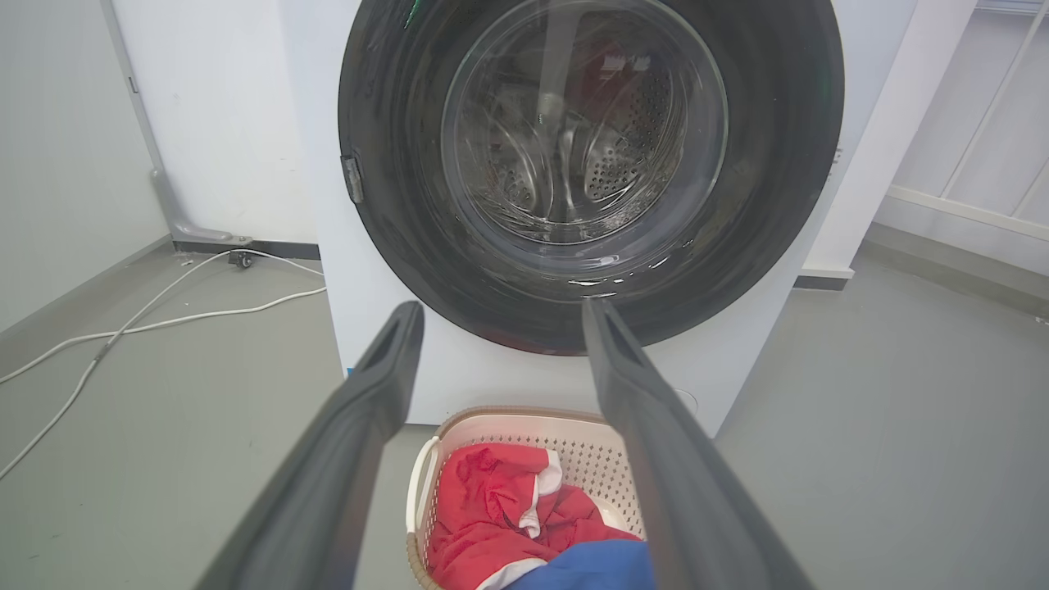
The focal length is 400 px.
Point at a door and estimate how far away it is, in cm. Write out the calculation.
Pixel: (393, 130)
Endpoints: (345, 177), (824, 177)
Size in pixels = 824 - 345 = 479 px
Physical size ≈ 48.8 cm
Depth = focal length · physical size / size in pixels = 400 · 48.8 / 479 = 40.8 cm
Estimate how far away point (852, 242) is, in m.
1.14
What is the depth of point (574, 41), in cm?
39.7
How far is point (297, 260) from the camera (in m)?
1.18
